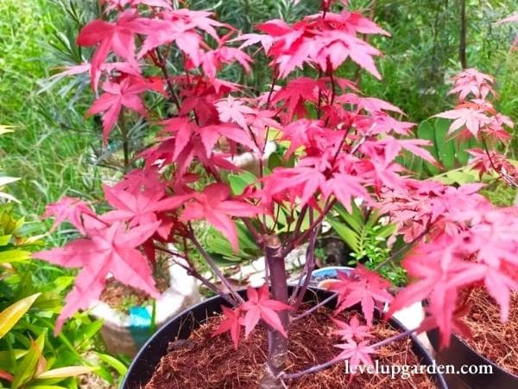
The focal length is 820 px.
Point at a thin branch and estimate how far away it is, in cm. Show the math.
Position in the image: (333, 361)
Opposite edges: (281, 379), (416, 328)
Span in the image = √((416 − 281)² + (379 − 328)²) = 144 px
Actual span ≈ 10.9 cm
Distance = focal length × actual span / span in the image = 820 × 10.9 / 144 = 62.1 cm
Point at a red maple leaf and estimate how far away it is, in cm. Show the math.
Position in the image: (103, 264)
Opposite edges: (58, 318), (159, 224)
Span in the image = √((159 − 58)² + (318 − 224)²) = 138 px
Actual span ≈ 8.2 cm
Distance = focal length × actual span / span in the image = 820 × 8.2 / 138 = 48.7 cm
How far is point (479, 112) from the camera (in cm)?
70.9
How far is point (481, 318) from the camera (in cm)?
72.9
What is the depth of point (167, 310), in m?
0.864
